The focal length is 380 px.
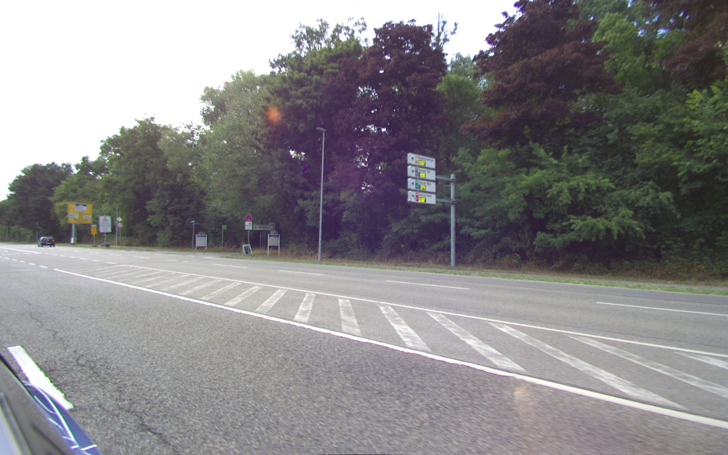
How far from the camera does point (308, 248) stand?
3082 cm

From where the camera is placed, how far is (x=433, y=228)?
72.2 ft

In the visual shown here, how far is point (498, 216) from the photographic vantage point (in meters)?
18.3

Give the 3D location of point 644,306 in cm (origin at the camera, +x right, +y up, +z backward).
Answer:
(597, -162, -789)

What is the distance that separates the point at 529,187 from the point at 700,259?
631 centimetres

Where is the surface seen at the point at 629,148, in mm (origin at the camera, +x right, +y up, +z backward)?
(11628, 3232, -16231)

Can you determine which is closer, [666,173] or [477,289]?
[477,289]

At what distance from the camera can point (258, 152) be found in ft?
126

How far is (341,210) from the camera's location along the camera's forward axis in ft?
88.5

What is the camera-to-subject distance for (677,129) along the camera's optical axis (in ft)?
45.3

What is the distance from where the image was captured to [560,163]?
15.9 meters

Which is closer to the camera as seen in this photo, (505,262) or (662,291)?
(662,291)

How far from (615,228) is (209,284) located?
14.2m

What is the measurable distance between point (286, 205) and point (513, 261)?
76.8 feet

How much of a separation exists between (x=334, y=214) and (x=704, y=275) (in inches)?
841

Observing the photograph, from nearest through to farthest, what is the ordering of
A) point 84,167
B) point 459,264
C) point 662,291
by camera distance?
point 662,291 < point 459,264 < point 84,167

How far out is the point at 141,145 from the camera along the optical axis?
46.6 meters

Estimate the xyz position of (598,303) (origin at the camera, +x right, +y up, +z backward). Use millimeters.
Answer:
(5158, -1613, -8139)

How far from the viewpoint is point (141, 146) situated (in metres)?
46.4

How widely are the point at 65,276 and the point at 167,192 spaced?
32.5 m

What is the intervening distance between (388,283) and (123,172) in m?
51.3

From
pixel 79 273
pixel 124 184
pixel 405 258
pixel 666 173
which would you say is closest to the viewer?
pixel 666 173

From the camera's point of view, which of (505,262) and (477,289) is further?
(505,262)
